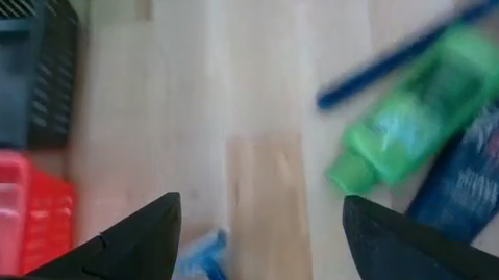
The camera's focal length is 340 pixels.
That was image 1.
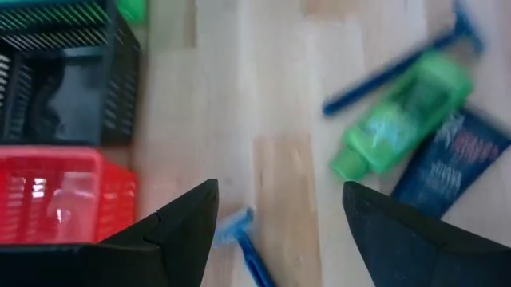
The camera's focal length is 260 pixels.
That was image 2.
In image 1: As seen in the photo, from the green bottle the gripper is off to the left.
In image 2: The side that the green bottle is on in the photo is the right.
